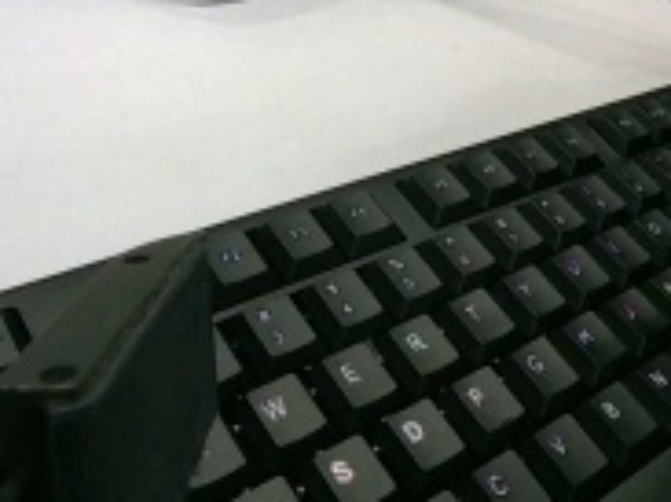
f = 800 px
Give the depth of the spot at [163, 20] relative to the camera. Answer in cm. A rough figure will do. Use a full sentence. The spot at [163, 20] sits 29 cm from the camera.
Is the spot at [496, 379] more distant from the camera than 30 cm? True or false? false
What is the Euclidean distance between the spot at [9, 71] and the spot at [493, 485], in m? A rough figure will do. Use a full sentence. The real-world distance between the spot at [9, 71] and the spot at [493, 485] is approximately 0.19 m.
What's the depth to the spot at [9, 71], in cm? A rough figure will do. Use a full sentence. The distance between the lens and the spot at [9, 71] is 26 cm.
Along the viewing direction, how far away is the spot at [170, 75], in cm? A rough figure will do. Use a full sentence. The range from the camera to the spot at [170, 75] is 27 cm.
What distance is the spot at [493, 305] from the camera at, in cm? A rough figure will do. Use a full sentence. Relative to the camera, the spot at [493, 305] sits at a depth of 20 cm.
